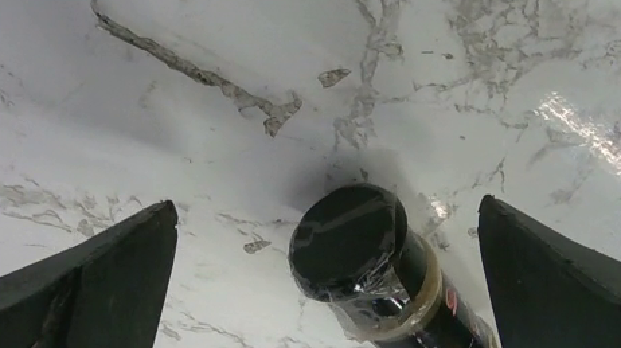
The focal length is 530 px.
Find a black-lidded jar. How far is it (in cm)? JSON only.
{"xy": [358, 258], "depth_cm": 15.1}
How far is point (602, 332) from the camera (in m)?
0.08
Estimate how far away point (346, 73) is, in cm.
15.2
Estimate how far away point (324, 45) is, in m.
0.15
